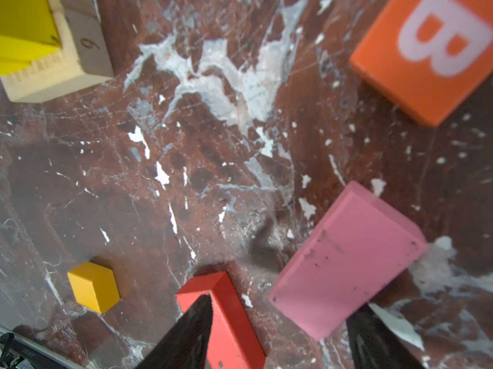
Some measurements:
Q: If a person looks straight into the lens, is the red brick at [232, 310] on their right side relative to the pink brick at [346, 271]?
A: yes
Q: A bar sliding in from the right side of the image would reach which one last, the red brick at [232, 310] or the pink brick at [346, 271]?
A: the red brick
